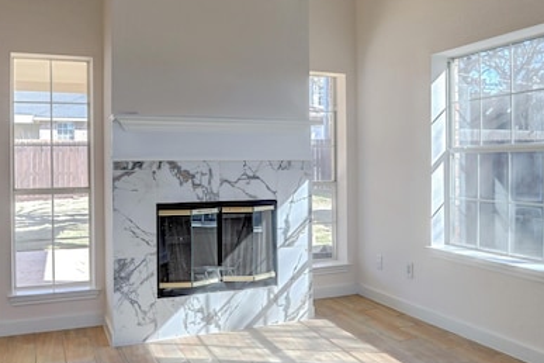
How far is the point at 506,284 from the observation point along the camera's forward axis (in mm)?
3493

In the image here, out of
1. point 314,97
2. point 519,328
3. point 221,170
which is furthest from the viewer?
point 314,97

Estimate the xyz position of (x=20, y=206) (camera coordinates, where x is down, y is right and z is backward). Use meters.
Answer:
(0.19, -1.93, -4.11)

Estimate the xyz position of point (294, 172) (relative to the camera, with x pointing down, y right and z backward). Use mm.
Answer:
(-75, 181, -4280)

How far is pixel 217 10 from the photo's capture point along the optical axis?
389 cm

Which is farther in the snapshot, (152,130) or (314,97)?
(314,97)

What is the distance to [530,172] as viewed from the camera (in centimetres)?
344

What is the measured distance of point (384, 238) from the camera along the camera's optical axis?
4.71 m

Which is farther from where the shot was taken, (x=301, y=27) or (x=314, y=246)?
(x=314, y=246)

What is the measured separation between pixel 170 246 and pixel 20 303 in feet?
4.05

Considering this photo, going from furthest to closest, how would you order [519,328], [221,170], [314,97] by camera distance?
[314,97] → [221,170] → [519,328]

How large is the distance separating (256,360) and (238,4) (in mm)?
2526

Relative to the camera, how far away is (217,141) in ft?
12.9

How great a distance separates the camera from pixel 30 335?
4.02 meters

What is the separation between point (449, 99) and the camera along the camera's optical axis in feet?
13.4

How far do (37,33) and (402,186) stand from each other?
3.12 m

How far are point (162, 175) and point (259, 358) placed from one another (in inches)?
56.6

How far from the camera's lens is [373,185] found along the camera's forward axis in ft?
15.8

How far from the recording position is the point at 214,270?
13.3 feet

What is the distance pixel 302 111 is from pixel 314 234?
4.44 feet

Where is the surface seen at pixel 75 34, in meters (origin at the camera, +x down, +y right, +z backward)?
(-1.13, -1.52, -4.09)

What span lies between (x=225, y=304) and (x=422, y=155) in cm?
192
